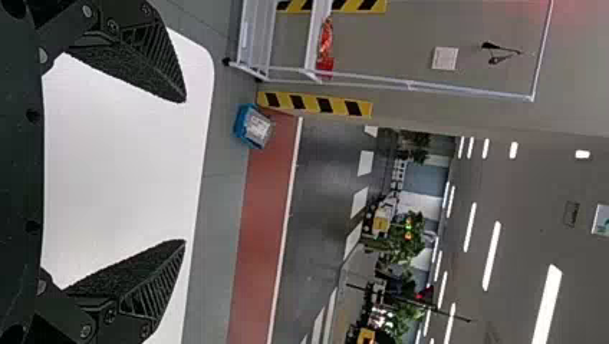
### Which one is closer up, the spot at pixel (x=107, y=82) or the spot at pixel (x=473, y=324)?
The spot at pixel (x=107, y=82) sits closer.

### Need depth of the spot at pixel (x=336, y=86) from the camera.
About 1.96 metres.

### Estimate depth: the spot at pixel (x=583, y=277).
That's 2.77 metres.

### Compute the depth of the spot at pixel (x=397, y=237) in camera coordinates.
8.79 metres, roughly.

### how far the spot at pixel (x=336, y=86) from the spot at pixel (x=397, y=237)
About 7.64 metres, straight-line.

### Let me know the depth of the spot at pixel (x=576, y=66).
Approximately 1.53 metres.

